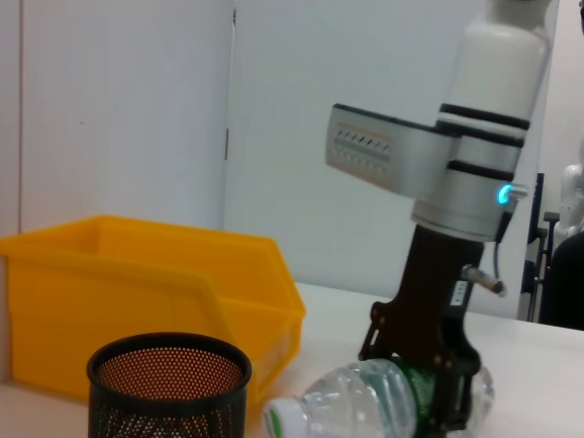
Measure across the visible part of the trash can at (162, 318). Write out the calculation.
Real size: about 23.7 cm
Endpoints: (6, 290), (298, 344)
Size in the image = sqrt((298 - 6)^2 + (344 - 290)^2) = 297 px
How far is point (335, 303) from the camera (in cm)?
75.4
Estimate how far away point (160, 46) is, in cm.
66.4
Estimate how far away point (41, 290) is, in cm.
46.5
